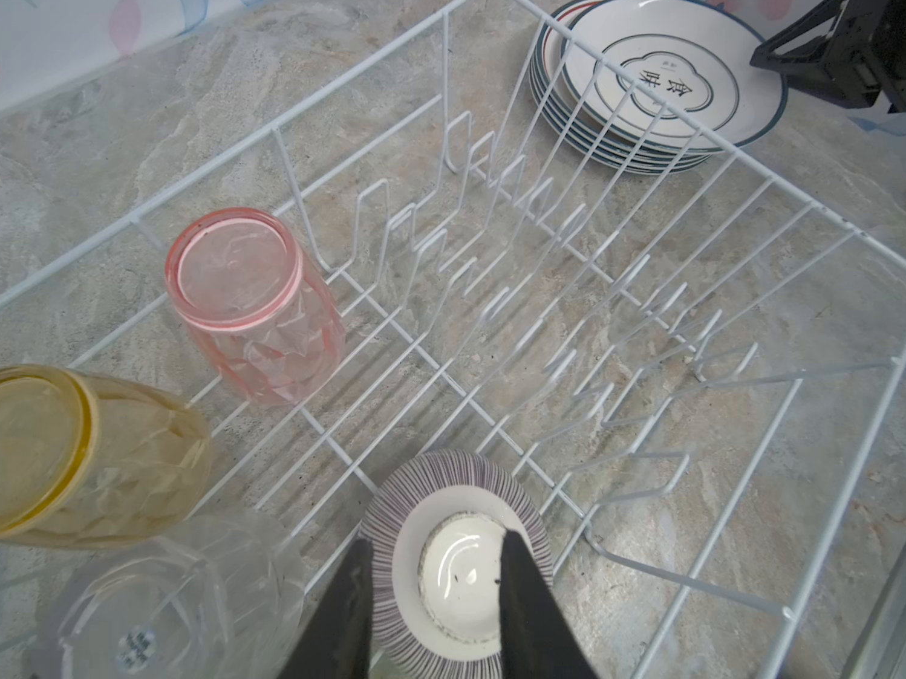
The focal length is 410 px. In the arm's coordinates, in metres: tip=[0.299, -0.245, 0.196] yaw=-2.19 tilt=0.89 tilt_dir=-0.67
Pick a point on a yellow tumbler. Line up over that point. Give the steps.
Yellow tumbler: at (45, 456)
Where the gripper would land: (409, 539)
Offset right in the image ~ -0.144 m
Offset up in the image ~ 0.030 m
Image right, in the arm's axes = (cos(yaw), sin(yaw)) = (cos(-2.19), sin(-2.19)) = (-0.580, -0.814)
Image up, in the arm's axes = (-sin(yaw), cos(yaw)) = (0.814, -0.580)
Move = offset right * image right + offset up * image up = -0.144 * (-0.580, -0.814) + 0.030 * (0.814, -0.580) = (0.108, 0.100) m
Goal = tip + move = (0.299, -0.245) + (0.108, 0.100) = (0.407, -0.145) m
Length of the move = sqrt(0.108**2 + 0.100**2) = 0.147 m
Lined up already (within 0.02 m)? 0.147 >= 0.02, so no
